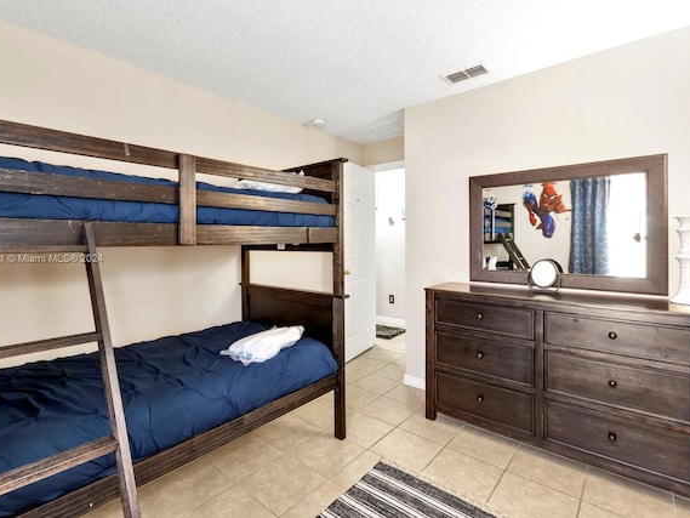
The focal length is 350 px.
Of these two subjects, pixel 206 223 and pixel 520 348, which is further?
pixel 520 348

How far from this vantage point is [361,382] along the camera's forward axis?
334 cm

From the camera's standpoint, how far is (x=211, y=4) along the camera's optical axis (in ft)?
5.93

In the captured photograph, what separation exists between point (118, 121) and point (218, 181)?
84 cm

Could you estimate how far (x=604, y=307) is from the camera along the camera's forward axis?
1.94 m

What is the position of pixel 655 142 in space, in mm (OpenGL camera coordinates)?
(1874, 704, -2165)

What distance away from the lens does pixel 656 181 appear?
2.15 m

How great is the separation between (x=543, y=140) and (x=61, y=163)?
3266mm

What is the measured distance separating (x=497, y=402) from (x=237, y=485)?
167cm

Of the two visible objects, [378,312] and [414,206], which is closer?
[414,206]

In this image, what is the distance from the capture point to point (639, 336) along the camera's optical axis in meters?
1.87

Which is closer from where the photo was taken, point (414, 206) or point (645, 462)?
point (645, 462)

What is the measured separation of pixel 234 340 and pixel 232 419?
0.76 m

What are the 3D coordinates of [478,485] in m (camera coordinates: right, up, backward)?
(0.73, -1.24, -1.93)

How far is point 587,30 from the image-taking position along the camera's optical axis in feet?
6.84

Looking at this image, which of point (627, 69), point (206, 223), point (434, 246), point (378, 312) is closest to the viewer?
point (206, 223)

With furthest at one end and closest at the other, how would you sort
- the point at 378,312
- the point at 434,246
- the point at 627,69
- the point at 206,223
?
the point at 378,312
the point at 434,246
the point at 627,69
the point at 206,223

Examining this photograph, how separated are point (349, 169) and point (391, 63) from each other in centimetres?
155

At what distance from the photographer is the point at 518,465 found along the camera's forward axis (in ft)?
6.93

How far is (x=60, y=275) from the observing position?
7.26 feet

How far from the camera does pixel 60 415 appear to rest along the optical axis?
4.41 feet

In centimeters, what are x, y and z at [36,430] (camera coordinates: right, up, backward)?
(-110, -61, -124)

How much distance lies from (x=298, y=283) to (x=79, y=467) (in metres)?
2.69
